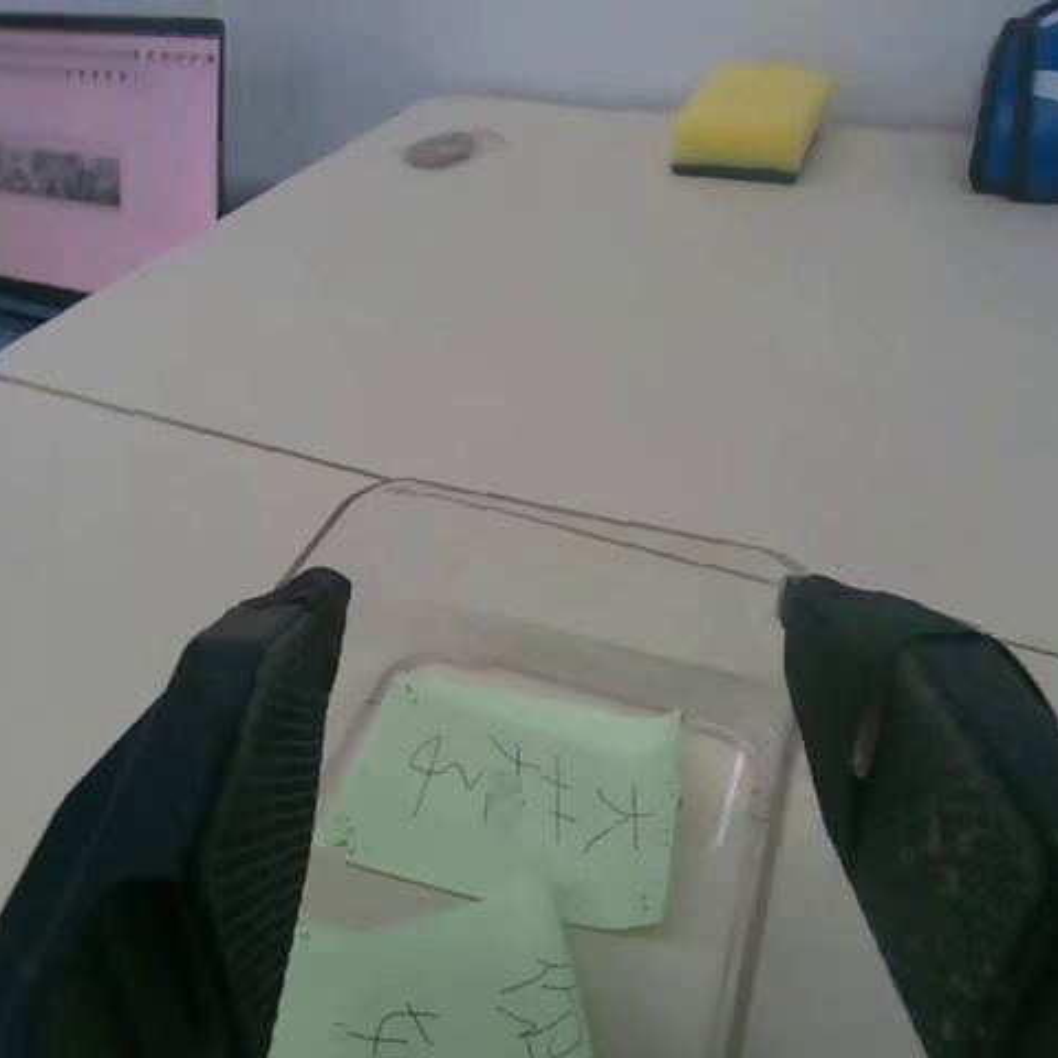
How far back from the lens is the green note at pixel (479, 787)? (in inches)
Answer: 8.9 inches
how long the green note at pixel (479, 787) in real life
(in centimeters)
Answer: 8.4 centimeters
